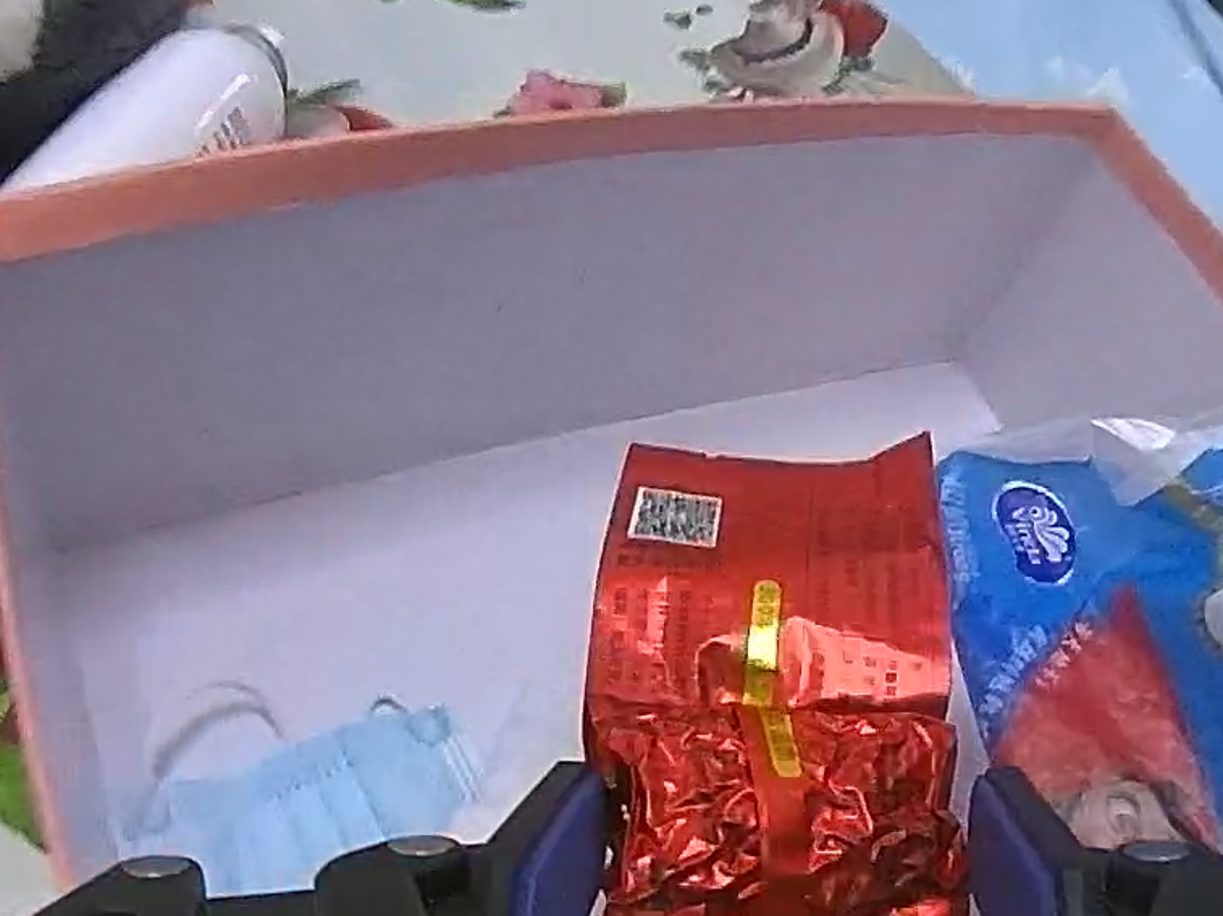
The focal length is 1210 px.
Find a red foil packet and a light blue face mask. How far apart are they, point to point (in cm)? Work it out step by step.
Red foil packet: pixel (771, 659), depth: about 16.7 cm
Light blue face mask: pixel (385, 777), depth: about 27.1 cm
Offset in the image plane: about 10.2 cm
Depth offset = 27.1 - 16.7 = 10.4 cm
Total distance = sqrt(offset in the image plane^2 + depth offset^2) = sqrt(10.2^2 + 10.4^2) = 14.6 cm
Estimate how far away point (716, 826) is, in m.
0.15
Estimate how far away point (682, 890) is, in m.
0.14
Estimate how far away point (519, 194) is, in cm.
25.7
